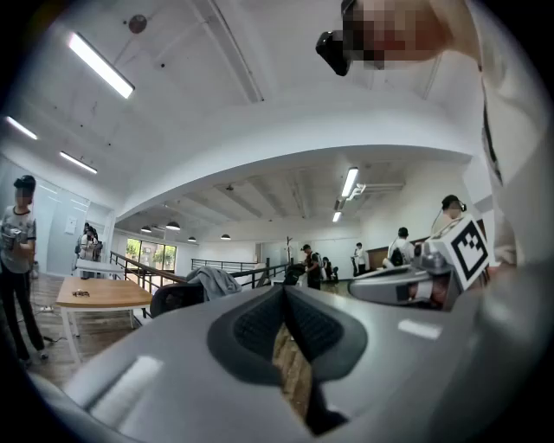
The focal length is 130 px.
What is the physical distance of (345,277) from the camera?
487.0 cm

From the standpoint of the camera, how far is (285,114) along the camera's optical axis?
1.323 metres

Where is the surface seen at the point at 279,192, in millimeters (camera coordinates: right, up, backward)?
(-73, 1053, -4680)

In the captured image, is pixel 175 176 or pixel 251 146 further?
pixel 175 176

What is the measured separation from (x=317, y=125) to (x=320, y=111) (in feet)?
0.938

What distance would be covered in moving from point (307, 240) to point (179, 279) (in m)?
5.033

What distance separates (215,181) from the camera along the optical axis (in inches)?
58.35

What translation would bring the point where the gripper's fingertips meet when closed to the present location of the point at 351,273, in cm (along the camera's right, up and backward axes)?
(289.5, -213.8, -473.6)

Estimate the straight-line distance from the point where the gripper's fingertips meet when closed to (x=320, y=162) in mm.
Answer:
1326

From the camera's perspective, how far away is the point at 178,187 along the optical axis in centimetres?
153.5

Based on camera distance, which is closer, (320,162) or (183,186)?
(320,162)

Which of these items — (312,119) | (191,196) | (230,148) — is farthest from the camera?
(191,196)

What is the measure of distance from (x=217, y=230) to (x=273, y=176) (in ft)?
15.147

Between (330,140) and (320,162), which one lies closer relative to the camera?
(330,140)

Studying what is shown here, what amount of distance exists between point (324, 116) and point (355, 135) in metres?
0.436

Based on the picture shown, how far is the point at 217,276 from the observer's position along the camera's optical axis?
17.67 inches

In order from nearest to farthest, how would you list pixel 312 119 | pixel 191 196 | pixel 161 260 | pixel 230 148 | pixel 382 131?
pixel 382 131 → pixel 312 119 → pixel 230 148 → pixel 191 196 → pixel 161 260

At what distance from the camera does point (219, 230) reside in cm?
658.6

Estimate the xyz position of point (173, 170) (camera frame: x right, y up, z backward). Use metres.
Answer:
(-1.804, 0.864, -1.742)

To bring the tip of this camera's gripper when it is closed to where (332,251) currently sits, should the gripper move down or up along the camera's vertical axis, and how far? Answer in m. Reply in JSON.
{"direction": "down", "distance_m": 1.236}

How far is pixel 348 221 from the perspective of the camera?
5.467 meters

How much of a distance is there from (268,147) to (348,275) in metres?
5.555

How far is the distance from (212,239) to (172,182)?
547.2cm

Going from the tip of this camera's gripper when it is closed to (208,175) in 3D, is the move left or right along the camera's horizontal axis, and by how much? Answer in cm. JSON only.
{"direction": "left", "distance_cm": 85.7}

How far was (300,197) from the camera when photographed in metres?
4.572

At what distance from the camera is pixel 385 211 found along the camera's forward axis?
3.523m

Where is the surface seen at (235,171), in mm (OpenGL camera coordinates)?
(-503, 543, -1329)
